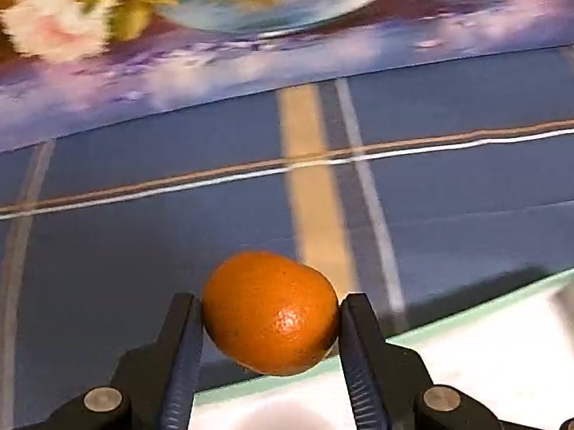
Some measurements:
(1) Would you mind estimating how wide the orange seen at <269, 309> is?
Solution: approximately 0.035 m
(2) Tell me the distance from the viewpoint to the orange seen at <269, 309>.
Solution: approximately 0.110 m
